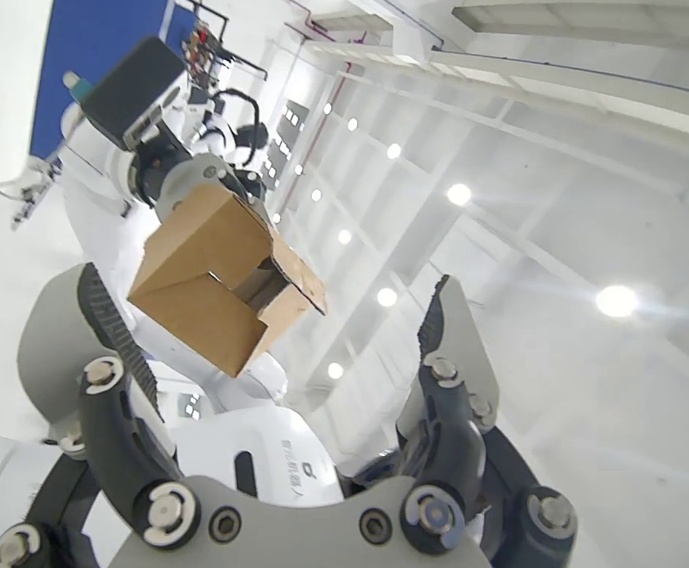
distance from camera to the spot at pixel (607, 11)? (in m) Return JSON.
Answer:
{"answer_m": 3.61}
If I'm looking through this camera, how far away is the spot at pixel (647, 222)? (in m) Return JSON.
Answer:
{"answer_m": 3.61}
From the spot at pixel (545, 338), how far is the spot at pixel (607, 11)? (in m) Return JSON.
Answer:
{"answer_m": 3.44}
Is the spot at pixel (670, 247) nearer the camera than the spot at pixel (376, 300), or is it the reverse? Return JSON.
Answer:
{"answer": "spot at pixel (670, 247)"}
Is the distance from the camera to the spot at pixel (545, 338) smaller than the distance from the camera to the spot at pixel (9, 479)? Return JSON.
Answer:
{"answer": false}
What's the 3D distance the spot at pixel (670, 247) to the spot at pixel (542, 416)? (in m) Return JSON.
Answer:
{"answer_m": 2.05}
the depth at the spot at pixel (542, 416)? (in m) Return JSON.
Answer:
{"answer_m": 4.02}
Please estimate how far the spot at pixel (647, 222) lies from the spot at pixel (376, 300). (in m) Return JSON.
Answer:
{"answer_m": 3.56}
